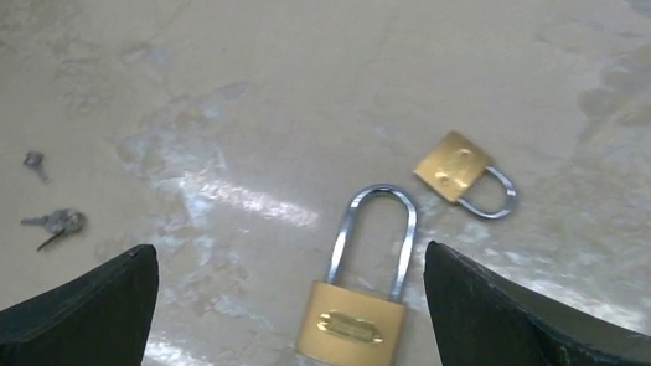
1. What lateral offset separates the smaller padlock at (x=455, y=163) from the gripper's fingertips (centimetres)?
9.9cm right, roughly.
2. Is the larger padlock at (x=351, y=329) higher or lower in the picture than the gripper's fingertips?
The larger padlock at (x=351, y=329) is lower in the picture.
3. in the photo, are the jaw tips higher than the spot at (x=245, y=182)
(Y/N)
N.
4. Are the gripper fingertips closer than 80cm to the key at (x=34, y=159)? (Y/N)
Y.
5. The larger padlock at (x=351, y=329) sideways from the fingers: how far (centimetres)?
Estimate: 3.5cm right.
